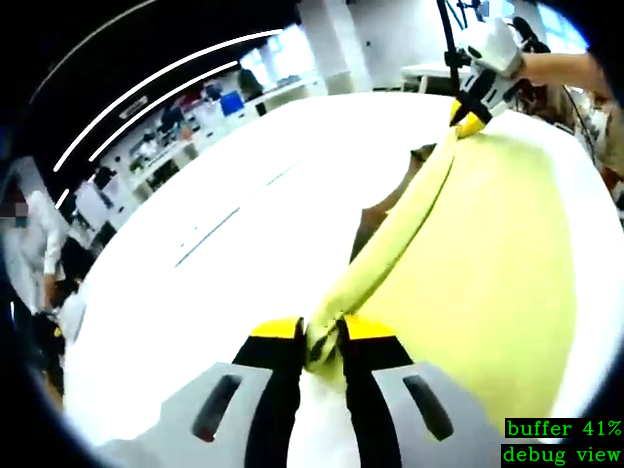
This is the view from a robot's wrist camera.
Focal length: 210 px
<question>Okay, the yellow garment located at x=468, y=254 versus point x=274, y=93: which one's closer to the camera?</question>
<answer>the yellow garment located at x=468, y=254</answer>
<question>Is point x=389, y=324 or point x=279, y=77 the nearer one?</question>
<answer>point x=389, y=324</answer>
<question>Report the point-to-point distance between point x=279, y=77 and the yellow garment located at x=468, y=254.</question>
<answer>569.0 centimeters</answer>
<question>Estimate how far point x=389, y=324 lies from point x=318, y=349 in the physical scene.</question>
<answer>4.7 centimeters</answer>
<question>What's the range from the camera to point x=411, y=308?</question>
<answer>11.8 centimeters</answer>
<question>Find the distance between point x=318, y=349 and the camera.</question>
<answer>10.6 centimeters</answer>
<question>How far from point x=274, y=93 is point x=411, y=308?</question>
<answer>291.6 centimeters</answer>
